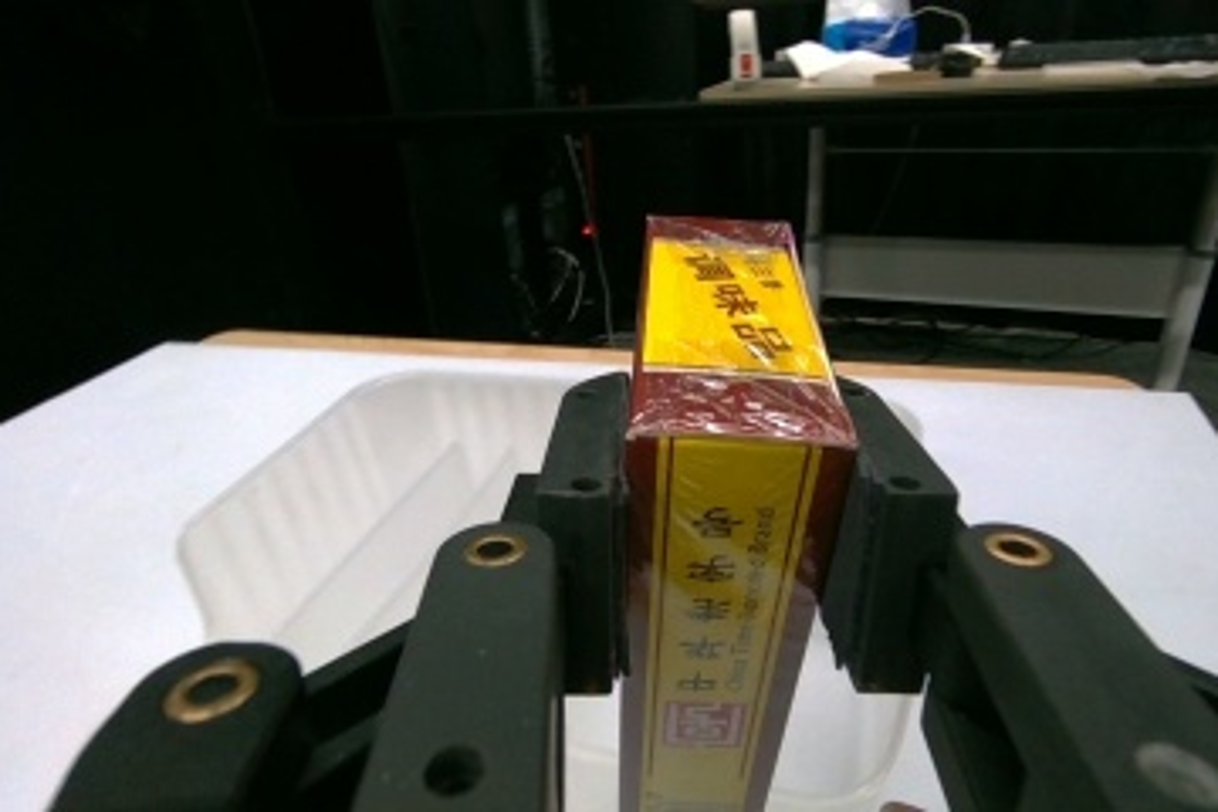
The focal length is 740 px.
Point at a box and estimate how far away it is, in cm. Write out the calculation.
Position in the image: (742, 444)
Endpoints: (632, 513), (835, 517)
Span in pixels = √((835 - 632)² + (517 - 513)²) = 203 px
Physical span ≈ 2.3 cm
Distance = focal length · physical span / span in pixels = 740 · 2.3 / 203 = 8.4 cm
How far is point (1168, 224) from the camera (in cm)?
156.6
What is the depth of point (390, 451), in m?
0.336
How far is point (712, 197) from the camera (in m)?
1.845
